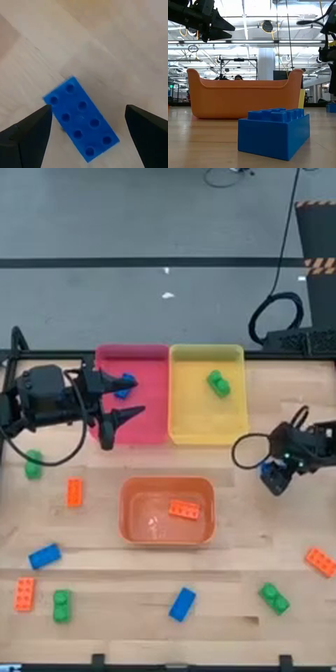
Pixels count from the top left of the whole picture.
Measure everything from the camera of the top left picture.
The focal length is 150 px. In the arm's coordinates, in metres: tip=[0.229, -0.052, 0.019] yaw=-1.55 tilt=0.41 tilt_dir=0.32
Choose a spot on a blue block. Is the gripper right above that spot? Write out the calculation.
Blue block: at (80, 118)
Where the gripper would land: (88, 109)
Offset right in the image ≈ -0.006 m
Offset up in the image ≈ -0.008 m
Image right, in the arm's axes = (cos(yaw), sin(yaw)) = (cos(-1.55), sin(-1.55)) = (0.021, -1.000)
Image up, in the arm's axes = (-sin(yaw), cos(yaw)) = (1.000, 0.021)
Move = offset right · image right + offset up · image up = -0.006 · (0.021, -1.000) + (-0.008) · (1.000, 0.021) = (-0.008, 0.006) m
Goal = tip + move = (0.229, -0.052) + (-0.008, 0.006) = (0.221, -0.046) m
Length of the move = √((-0.008)² + 0.006²) = 0.010 m
Lined up (within 0.02 m)? 0.010 < 0.02, so yes
